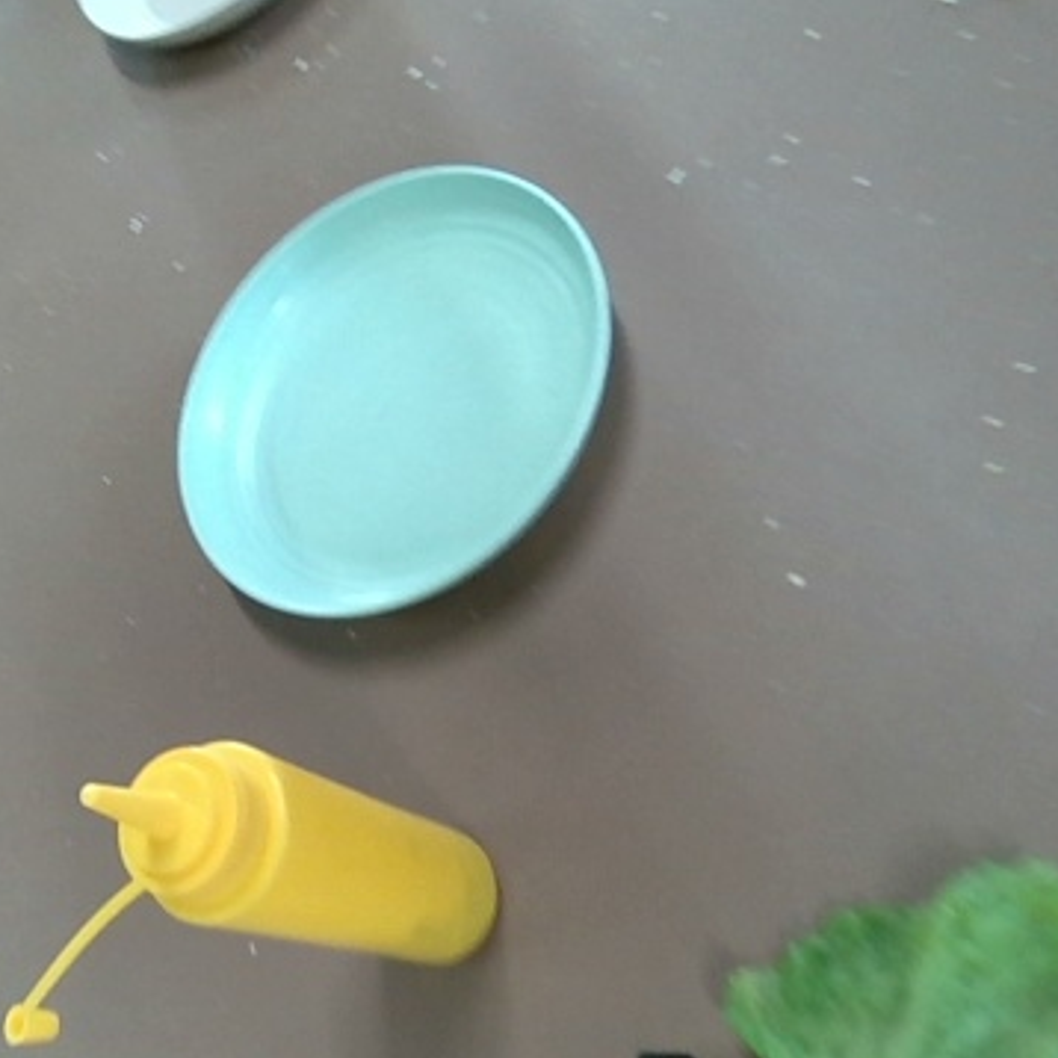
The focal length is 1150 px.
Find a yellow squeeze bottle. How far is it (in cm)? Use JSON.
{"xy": [243, 840], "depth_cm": 27.8}
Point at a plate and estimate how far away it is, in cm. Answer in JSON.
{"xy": [394, 388], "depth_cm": 48.3}
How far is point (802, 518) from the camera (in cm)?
38.1
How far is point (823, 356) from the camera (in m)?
0.394
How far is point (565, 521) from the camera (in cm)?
42.7
